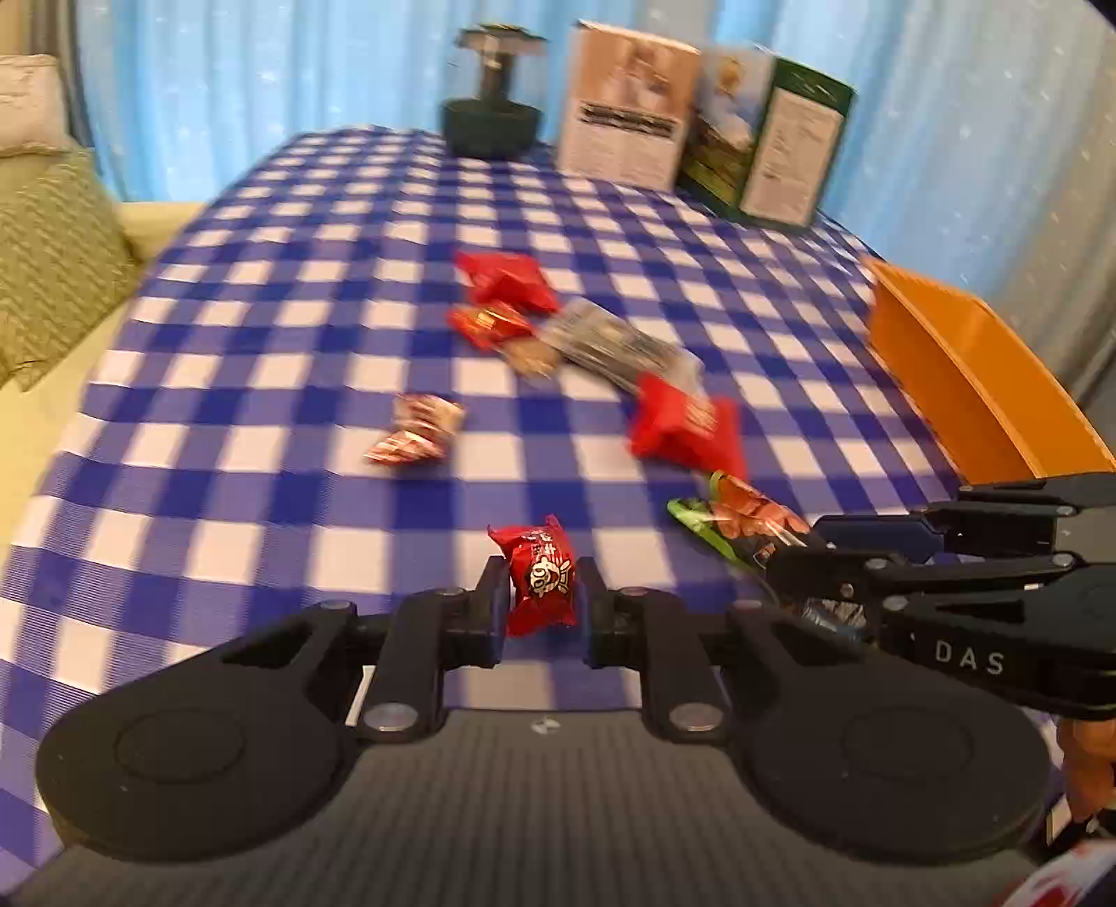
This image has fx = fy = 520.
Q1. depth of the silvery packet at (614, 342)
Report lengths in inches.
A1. Approximately 10.9 in

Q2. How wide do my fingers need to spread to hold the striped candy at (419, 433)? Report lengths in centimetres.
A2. Approximately 2.8 cm

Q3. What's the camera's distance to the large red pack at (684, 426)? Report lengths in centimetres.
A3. Approximately 23.1 cm

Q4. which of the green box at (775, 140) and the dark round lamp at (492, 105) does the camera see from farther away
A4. The dark round lamp

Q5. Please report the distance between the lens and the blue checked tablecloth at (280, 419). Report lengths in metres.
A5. Approximately 0.227 m

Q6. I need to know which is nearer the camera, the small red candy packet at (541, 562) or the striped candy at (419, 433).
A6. The small red candy packet

